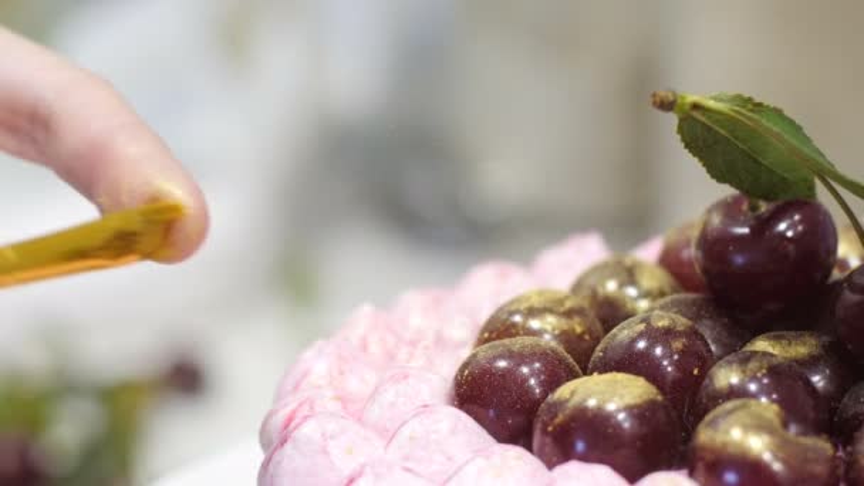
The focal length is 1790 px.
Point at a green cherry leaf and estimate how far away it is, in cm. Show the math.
Position in the image: (743, 144)
Endpoints: (655, 94), (814, 185)
Span in pixels = √((814 - 655)² + (185 - 94)²) = 183 px
True span ≈ 3.0 cm
Depth = focal length · true span / span in pixels = 1790 · 3.0 / 183 = 29.3 cm
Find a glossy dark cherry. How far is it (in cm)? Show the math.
Position in the image: (765, 252)
Endpoints: (697, 262), (836, 243)
Span in pixels = √((836 - 697)² + (262 - 243)²) = 140 px
True span ≈ 2.3 cm
Depth = focal length · true span / span in pixels = 1790 · 2.3 / 140 = 29.4 cm
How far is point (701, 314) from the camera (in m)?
0.30
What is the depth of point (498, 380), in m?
0.28
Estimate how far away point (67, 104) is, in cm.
27.9
